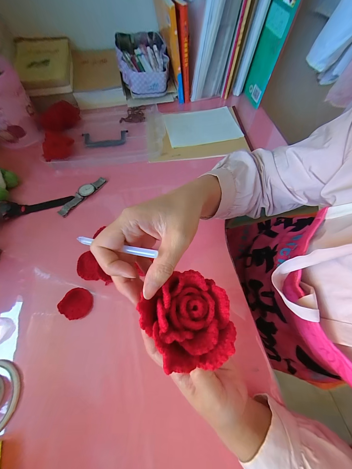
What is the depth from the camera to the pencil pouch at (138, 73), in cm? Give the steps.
Opposite edges: (142, 31), (142, 97)
Actual size across the line of sight ≈ 18.7 cm
Size in the image = 97 - 31 = 66 px
Focal length ≈ 180 px
Distance = focal length * actual size / size in the image = 180 * 18.7 / 66 = 51.0 cm
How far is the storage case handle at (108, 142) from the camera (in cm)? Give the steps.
Opposite edges: (84, 141), (126, 137)
Actual size across the line of sight ≈ 10.6 cm
Size in the image = sqrt((126 - 84)^2 + (141 - 137)^2) = 42 px
Distance = focal length * actual size / size in the image = 180 * 10.6 / 42 = 45.4 cm
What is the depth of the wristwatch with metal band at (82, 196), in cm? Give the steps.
Opposite edges: (58, 213), (103, 177)
Actual size across the line of sight ≈ 11.9 cm
Size in the image = sqrt((103 - 58)^2 + (213 - 177)^2) = 58 px
Distance = focal length * actual size / size in the image = 180 * 11.9 / 58 = 36.9 cm
